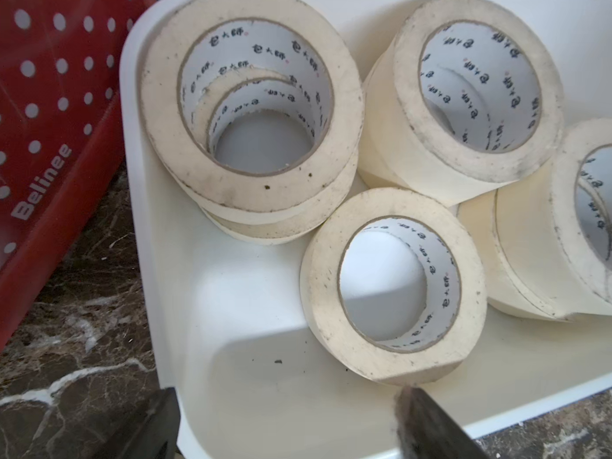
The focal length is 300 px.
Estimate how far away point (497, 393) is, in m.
0.165
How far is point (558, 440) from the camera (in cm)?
22.9
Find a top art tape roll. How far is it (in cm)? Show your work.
Position in the image: (248, 29)
Opposite edges: (178, 9), (323, 189)
Span in the image = sqrt((323 - 178)^2 + (189 - 9)^2) = 231 px
Actual span ≈ 11.5 cm
Depth = focal length * actual span / span in the image = 300 * 11.5 / 231 = 14.9 cm
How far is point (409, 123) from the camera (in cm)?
16.0
